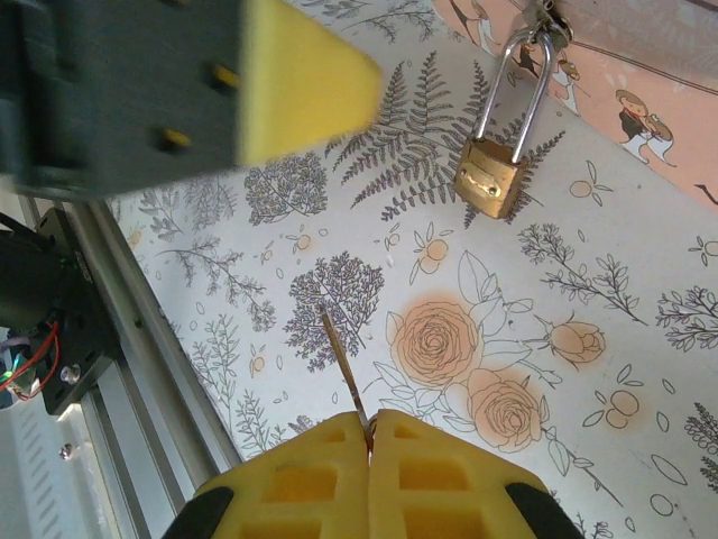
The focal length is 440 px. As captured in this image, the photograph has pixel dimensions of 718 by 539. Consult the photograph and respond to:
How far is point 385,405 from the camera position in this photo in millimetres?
196

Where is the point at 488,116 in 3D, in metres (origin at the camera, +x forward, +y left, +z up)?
(0.192, -0.056, 0.067)

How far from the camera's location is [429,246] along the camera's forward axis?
0.696ft

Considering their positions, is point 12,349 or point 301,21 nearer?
point 301,21

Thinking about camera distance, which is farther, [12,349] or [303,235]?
[12,349]

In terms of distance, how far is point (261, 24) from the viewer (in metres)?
0.089

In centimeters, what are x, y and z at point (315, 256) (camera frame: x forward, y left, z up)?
(24.4, 2.6, 0.7)

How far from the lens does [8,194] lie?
19.28 inches

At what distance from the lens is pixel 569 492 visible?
0.502 feet

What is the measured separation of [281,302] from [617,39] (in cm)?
18.9

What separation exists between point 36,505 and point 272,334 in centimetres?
21.6

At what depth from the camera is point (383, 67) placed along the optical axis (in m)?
0.266

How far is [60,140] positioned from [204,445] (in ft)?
0.628

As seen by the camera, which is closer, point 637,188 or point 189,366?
point 637,188

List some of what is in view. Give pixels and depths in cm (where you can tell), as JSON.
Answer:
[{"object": "padlock", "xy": [490, 179], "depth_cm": 18.5}, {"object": "key", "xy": [342, 364]}]

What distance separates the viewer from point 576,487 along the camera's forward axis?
153 mm

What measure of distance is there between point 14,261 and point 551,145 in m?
0.352

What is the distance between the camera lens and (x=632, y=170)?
17.8 centimetres
